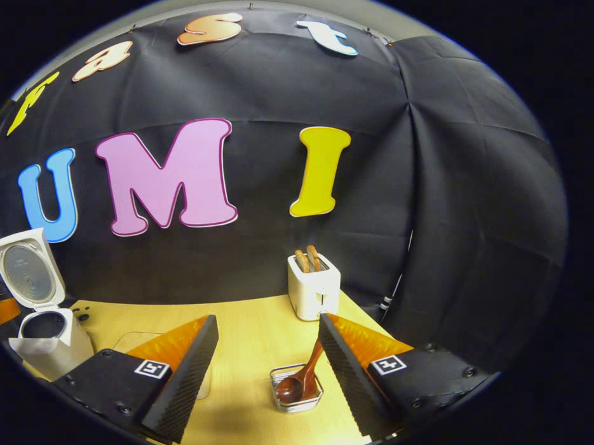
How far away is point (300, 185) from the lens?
1.855ft

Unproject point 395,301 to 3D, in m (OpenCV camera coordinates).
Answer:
(0.403, 0.341, 0.683)

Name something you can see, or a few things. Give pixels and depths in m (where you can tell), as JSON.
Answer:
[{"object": "chopstick holder", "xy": [297, 406]}, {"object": "toaster", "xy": [314, 288], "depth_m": 0.507}, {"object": "open cooker", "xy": [43, 320]}]

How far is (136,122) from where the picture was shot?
32.8 centimetres

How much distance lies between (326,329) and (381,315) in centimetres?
81.0

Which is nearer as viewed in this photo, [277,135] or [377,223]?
[277,135]

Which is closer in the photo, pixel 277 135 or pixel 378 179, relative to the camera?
pixel 277 135

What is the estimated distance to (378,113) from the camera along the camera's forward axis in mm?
582

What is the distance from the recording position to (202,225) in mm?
484

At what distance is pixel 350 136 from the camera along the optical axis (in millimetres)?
572

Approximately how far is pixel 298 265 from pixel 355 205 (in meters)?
0.291

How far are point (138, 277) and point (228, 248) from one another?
32.2cm

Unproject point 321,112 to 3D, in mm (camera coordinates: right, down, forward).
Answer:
(85, -363, 513)

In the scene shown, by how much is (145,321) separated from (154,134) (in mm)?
643

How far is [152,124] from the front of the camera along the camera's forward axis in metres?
0.348

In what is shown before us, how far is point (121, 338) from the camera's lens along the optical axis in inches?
13.06

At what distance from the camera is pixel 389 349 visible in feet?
0.272

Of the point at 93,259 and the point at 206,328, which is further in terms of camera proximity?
the point at 93,259
